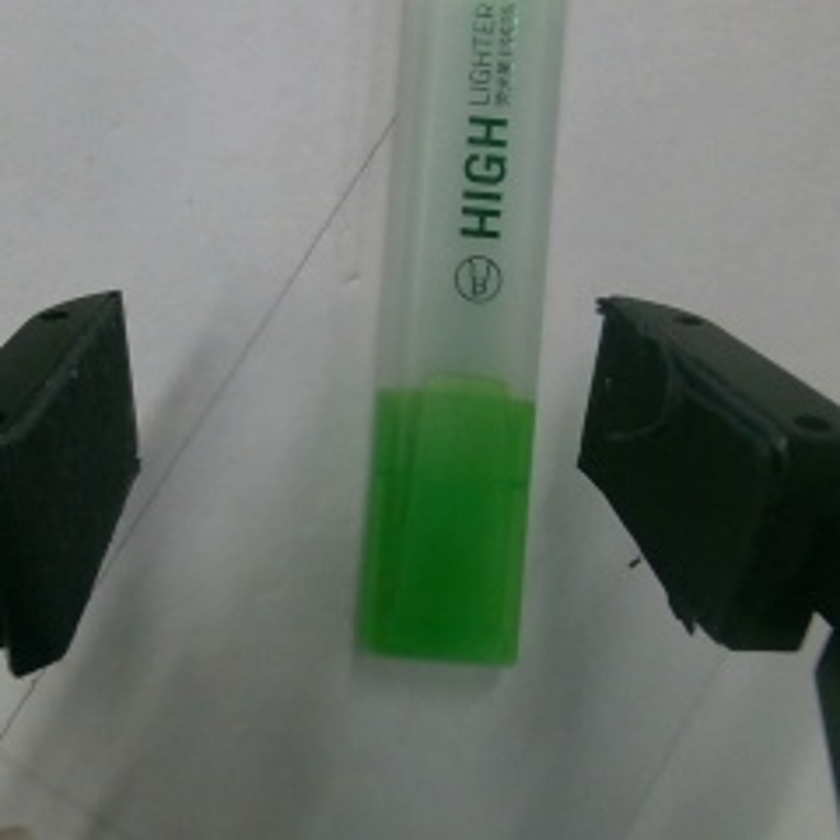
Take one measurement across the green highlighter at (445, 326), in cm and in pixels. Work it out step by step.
Physical size ≈ 2.5 cm
Edge pixels: (381, 322), (538, 334)
Apparent size = sqrt((538 - 381)^2 + (334 - 322)^2) = 157 px
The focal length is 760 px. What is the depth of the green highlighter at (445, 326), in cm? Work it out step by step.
Depth = focal length * physical size / apparent size = 760 * 2.5 / 157 = 12.1 cm
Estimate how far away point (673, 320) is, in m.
0.10
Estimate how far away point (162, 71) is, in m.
0.13
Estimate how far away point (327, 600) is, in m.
0.12
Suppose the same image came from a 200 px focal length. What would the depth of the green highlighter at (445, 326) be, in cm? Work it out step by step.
Depth = focal length * physical size / apparent size = 200 * 2.5 / 157 = 3.2 cm
